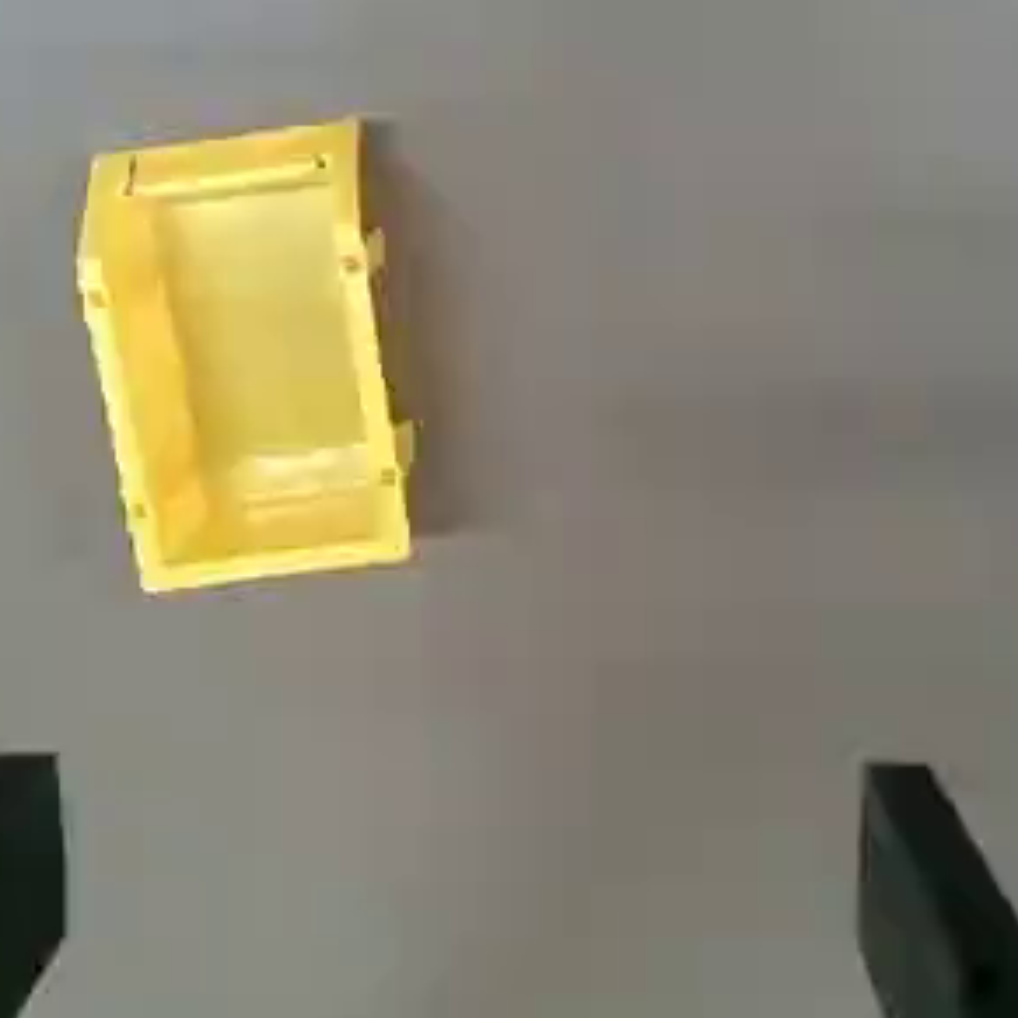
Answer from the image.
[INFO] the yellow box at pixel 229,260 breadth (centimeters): 11.6
